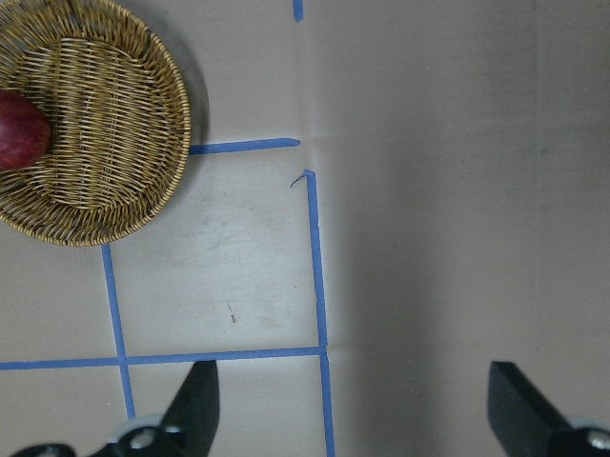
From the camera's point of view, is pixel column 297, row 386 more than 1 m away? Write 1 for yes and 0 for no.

0

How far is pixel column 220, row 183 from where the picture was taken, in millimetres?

Estimated at 483 mm.

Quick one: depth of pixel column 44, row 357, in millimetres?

Pixel column 44, row 357 sits about 523 mm away.

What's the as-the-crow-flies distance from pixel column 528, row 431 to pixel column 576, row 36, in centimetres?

That's roughly 46 cm.

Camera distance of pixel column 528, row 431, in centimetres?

Around 12 cm.

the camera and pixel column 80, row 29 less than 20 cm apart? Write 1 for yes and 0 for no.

0

